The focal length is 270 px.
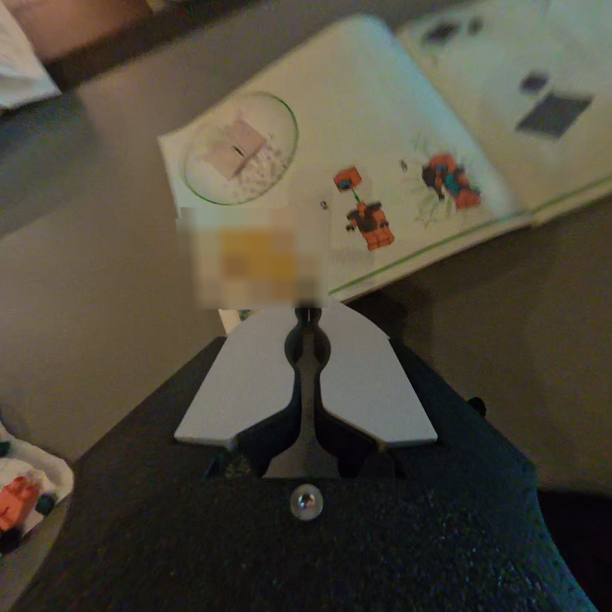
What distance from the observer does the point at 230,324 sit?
0.17m

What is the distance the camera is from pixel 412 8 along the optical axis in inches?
8.71

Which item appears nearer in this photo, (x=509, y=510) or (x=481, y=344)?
(x=509, y=510)

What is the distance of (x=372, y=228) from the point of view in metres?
0.16

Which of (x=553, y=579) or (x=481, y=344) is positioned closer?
(x=553, y=579)

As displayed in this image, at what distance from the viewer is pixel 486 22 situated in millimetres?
204

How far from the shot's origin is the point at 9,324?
0.612ft

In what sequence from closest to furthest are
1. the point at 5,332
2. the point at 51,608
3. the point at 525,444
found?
the point at 51,608, the point at 525,444, the point at 5,332

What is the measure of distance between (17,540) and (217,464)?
0.18m

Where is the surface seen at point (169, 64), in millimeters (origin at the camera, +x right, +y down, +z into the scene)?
(-112, -200, 237)

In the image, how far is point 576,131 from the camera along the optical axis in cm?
17.2

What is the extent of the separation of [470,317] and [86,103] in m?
0.33

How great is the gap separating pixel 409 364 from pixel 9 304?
0.26m

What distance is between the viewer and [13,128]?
0.24 metres

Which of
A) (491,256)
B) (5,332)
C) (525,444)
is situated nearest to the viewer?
(525,444)

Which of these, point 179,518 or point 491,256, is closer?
point 179,518

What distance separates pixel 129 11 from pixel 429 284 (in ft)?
1.18

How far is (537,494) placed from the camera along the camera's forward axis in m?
0.12

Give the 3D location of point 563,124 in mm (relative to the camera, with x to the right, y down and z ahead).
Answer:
(164, -115, 175)

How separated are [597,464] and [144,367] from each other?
0.24m

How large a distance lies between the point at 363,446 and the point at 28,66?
0.33 m

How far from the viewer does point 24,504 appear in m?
0.14

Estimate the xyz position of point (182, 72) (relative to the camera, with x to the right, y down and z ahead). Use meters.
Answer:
(-0.100, -0.190, 0.232)
